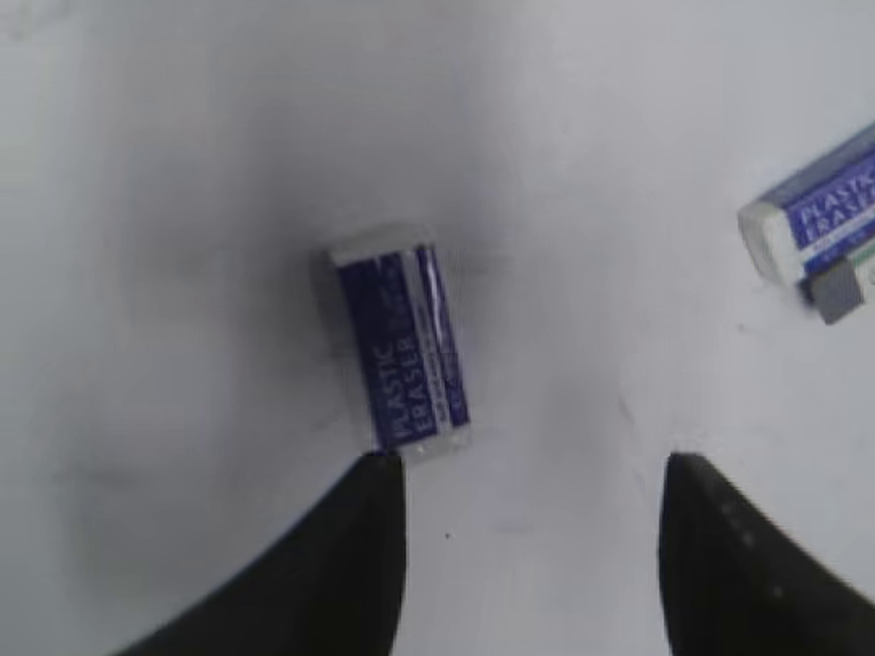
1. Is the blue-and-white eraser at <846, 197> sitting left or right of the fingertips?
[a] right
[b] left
[a] right
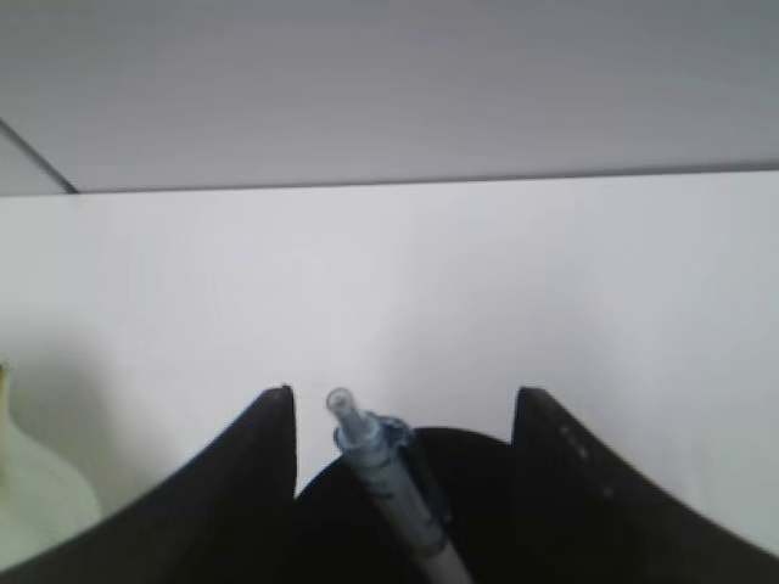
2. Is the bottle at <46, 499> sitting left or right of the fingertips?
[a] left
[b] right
[a] left
